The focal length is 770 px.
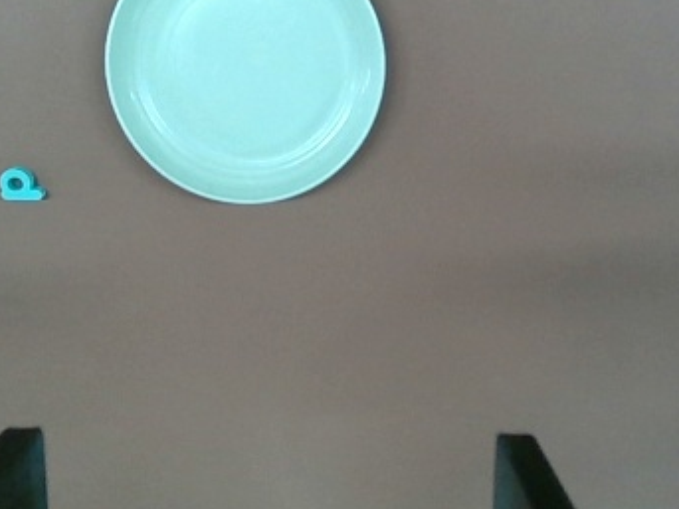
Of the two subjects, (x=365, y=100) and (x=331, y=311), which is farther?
(x=331, y=311)

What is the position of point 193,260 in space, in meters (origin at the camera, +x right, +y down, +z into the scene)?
(-0.115, 0.004, 0.605)

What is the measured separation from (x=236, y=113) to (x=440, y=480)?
0.354 metres

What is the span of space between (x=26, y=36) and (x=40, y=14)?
20 mm

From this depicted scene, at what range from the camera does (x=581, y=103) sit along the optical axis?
56.8cm

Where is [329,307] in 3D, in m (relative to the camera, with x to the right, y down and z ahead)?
(-0.008, 0.041, 0.620)

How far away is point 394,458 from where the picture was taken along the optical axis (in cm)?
66.7

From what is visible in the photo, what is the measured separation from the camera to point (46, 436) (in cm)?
65.5

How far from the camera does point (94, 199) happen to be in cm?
58.7

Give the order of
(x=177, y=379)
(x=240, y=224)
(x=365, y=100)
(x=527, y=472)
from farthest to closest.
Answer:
(x=177, y=379) → (x=240, y=224) → (x=365, y=100) → (x=527, y=472)

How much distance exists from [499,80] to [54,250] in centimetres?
36.8

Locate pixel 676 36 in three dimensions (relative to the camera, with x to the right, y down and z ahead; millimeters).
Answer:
(249, -161, 553)

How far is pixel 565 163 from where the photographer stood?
583mm

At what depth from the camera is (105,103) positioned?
0.562 meters

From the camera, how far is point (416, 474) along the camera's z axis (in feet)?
2.205

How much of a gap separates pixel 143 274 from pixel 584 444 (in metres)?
0.392

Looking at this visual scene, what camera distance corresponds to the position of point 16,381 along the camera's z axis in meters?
0.638

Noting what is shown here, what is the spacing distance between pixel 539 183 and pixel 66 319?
0.389 meters

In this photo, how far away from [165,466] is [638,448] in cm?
39.9

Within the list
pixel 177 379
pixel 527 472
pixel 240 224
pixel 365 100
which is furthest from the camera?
pixel 177 379

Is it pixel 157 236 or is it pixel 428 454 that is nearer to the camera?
pixel 157 236

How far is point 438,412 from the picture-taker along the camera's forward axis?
25.70 inches

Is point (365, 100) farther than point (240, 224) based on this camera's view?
No
